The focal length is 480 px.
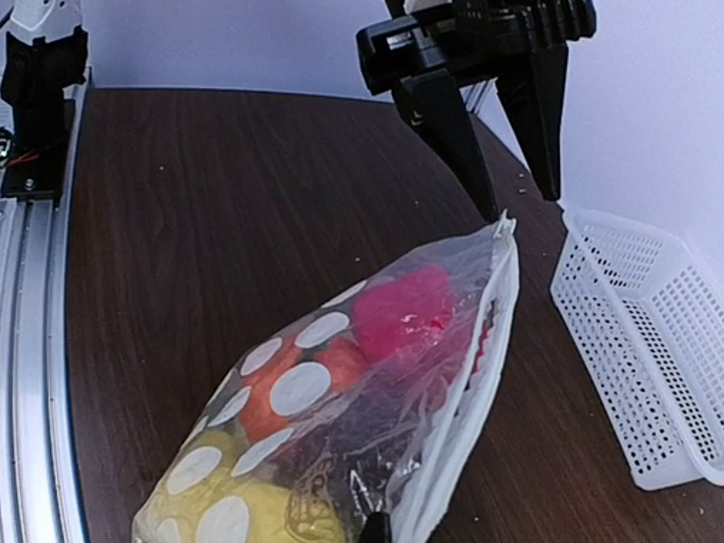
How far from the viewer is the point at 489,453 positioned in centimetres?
38.3

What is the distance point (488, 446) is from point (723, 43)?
620 millimetres

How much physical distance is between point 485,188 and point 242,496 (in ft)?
0.537

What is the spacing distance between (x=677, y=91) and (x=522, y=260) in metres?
0.356

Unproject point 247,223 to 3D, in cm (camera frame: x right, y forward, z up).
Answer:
(-11.9, 49.0, 5.0)

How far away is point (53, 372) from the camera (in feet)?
1.015

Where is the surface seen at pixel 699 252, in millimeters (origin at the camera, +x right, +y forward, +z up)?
(473, 565, 26)

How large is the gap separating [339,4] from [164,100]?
0.313 meters

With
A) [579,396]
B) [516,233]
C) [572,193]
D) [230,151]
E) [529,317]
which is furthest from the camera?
[572,193]

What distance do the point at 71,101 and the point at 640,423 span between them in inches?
29.80

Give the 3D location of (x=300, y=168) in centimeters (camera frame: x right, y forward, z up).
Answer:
(-7.7, 58.6, 12.6)

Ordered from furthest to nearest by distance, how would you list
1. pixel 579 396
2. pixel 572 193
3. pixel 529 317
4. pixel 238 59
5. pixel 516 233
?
1. pixel 572 193
2. pixel 238 59
3. pixel 516 233
4. pixel 529 317
5. pixel 579 396

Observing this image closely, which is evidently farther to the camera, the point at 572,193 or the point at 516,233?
the point at 572,193

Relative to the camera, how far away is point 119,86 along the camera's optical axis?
0.658 m

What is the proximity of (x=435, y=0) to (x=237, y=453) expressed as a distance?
0.643 ft

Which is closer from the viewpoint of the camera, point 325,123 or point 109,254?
point 109,254

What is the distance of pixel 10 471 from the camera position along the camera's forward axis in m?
0.248

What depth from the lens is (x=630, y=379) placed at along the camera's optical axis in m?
0.402

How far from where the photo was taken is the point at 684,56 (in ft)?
1.789

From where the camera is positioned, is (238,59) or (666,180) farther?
(238,59)

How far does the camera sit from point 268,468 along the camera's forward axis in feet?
0.490

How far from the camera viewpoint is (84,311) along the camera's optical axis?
0.356 metres

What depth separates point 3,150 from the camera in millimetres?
440
